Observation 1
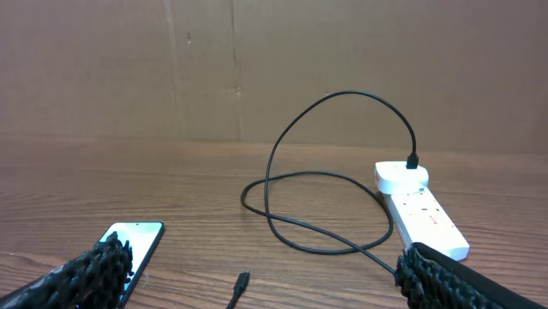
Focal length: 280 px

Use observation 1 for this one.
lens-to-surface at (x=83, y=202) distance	446 mm
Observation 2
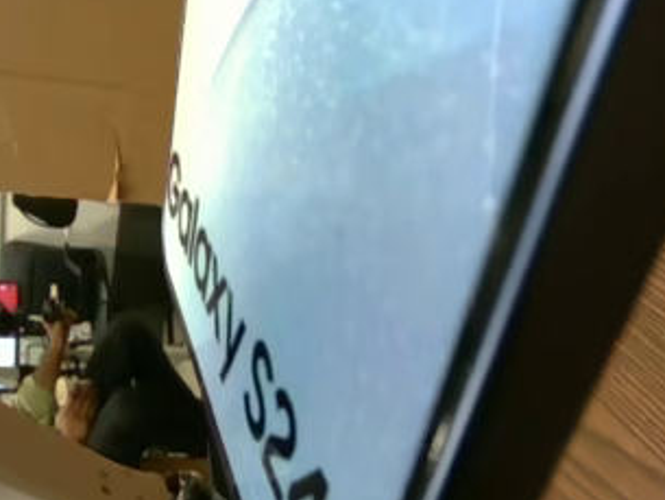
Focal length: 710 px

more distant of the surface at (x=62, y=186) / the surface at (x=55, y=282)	the surface at (x=55, y=282)
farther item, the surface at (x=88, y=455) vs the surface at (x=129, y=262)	the surface at (x=129, y=262)
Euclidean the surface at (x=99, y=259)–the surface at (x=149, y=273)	261 mm
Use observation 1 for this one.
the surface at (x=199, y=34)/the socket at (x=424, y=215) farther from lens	the surface at (x=199, y=34)
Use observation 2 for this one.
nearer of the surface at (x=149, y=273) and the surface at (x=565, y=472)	the surface at (x=565, y=472)
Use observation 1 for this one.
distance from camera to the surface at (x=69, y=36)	615 mm
